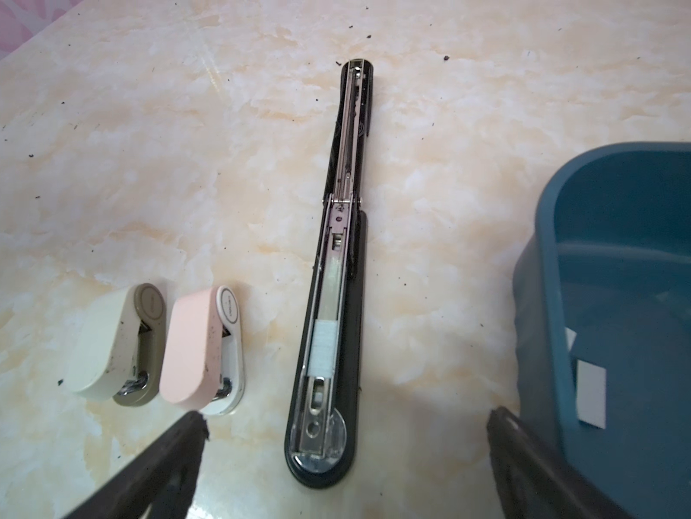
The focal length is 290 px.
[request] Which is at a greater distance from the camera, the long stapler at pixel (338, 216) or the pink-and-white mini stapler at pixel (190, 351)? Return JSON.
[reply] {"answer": "long stapler"}
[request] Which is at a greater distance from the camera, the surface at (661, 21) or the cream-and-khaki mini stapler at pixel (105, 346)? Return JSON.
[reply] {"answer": "surface at (661, 21)"}
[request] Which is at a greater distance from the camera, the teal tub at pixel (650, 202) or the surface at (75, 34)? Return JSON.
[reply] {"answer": "surface at (75, 34)"}
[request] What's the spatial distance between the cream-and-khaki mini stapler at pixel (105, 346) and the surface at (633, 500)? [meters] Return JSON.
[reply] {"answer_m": 0.257}
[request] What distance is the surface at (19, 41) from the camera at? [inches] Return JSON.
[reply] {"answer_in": 18.3}
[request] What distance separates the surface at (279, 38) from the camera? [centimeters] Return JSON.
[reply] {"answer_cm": 33.4}
